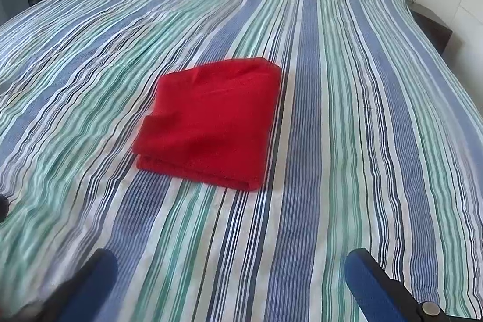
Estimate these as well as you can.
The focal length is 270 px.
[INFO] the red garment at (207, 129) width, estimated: 184 mm
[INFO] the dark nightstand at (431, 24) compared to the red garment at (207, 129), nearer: the red garment
